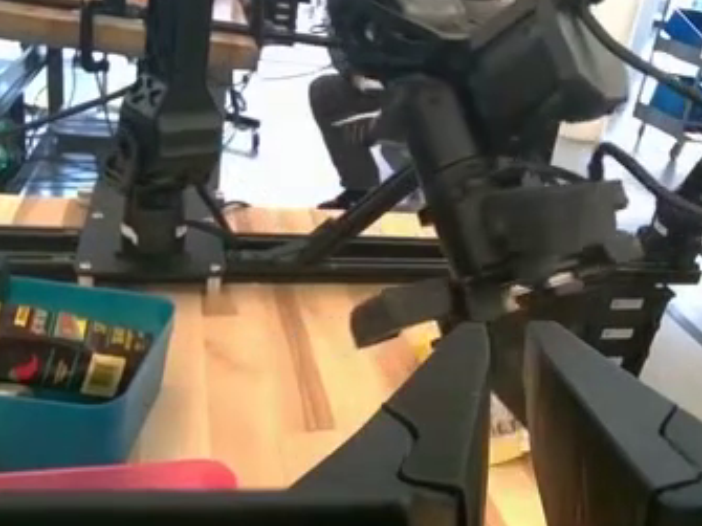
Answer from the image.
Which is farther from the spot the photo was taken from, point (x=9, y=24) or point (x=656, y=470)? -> Point (x=9, y=24).
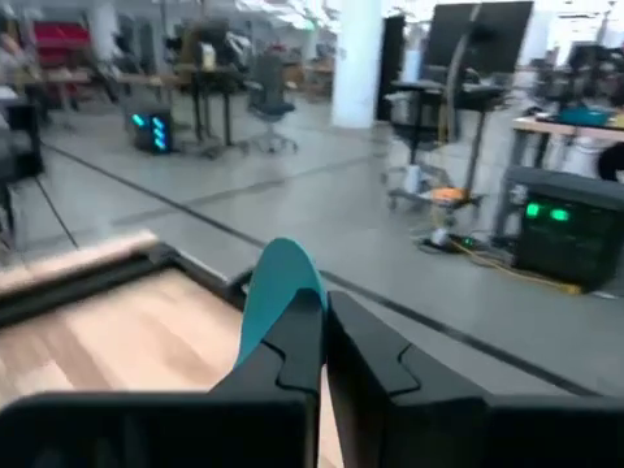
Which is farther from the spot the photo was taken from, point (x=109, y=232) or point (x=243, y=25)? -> Point (x=243, y=25).
